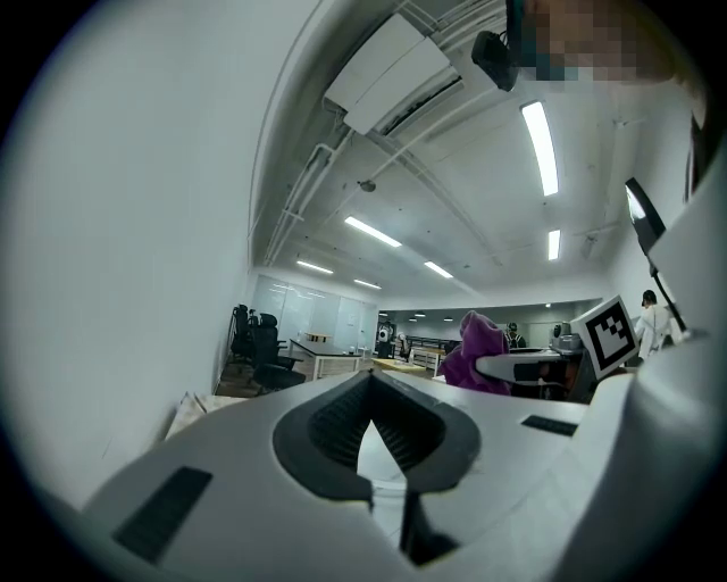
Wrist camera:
Who's farther from the camera here, the cloth at pixel x=476, y=352 or the surface at x=270, y=346? surface at x=270, y=346
In terms of distance from the camera, does the surface at x=284, y=165 exceed the surface at x=343, y=133? Yes.
What's the z-distance of the surface at x=243, y=370 from the camera in metres? 2.65
Would you say the surface at x=226, y=365 lies more than 1.5 m from where the camera is? Yes.
How far is the surface at x=217, y=379 from me, looking through this camera in metres? 1.67
